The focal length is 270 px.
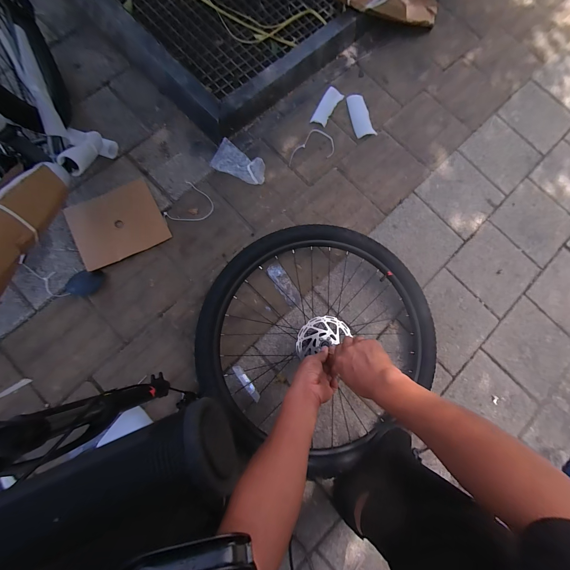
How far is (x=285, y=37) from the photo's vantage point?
3.557ft

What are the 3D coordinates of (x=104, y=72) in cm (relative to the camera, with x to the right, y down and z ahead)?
(-62.5, -73.3, 94.5)

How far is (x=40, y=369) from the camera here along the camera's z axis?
752 mm

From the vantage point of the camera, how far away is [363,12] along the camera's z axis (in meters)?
1.010

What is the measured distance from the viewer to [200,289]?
82.9 cm

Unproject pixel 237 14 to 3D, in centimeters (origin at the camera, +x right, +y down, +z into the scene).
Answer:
(-18.8, -106.1, 107.2)

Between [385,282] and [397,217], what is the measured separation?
24.7 cm

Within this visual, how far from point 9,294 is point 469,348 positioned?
130.8cm

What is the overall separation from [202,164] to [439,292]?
885 millimetres

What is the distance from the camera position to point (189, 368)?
782 millimetres

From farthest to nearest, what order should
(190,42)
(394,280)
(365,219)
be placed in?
(190,42) → (365,219) → (394,280)

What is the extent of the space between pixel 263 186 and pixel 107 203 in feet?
1.591

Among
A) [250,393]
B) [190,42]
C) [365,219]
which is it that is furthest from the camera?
[190,42]

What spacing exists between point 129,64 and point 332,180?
0.813m

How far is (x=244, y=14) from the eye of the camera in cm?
108.1

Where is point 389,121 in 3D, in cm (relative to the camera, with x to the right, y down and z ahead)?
(38.1, -59.5, 99.6)

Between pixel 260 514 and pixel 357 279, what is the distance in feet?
2.165

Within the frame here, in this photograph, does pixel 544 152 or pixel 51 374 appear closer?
pixel 51 374

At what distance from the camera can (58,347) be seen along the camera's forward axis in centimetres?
80.5

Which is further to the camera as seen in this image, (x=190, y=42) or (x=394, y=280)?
(x=190, y=42)

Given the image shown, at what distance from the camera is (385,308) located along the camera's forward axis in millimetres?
857

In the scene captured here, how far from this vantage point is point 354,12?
101.6 cm

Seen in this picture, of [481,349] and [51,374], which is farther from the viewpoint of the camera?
[481,349]
